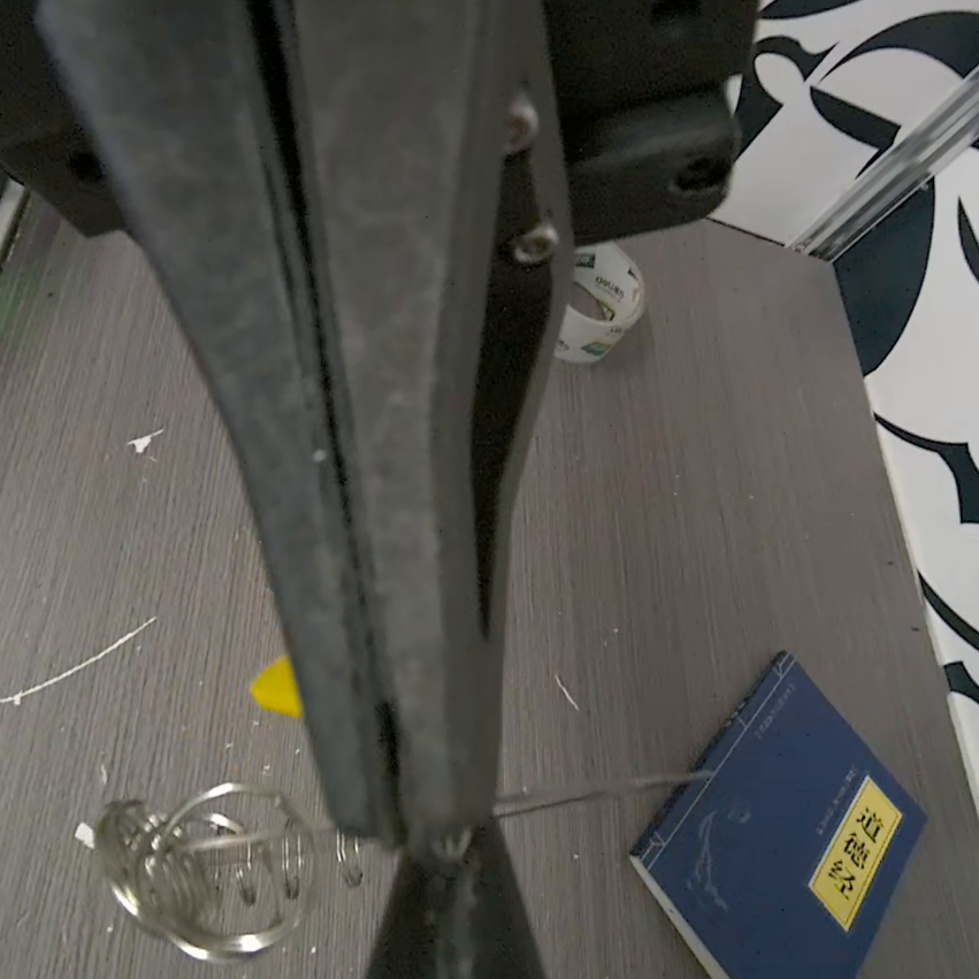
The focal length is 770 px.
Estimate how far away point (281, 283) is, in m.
0.066
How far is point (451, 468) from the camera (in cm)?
6.7
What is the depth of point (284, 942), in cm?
36.8
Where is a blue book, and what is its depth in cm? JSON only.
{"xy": [774, 846], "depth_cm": 47.1}
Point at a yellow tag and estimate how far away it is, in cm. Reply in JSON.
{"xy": [851, 859], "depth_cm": 48.2}
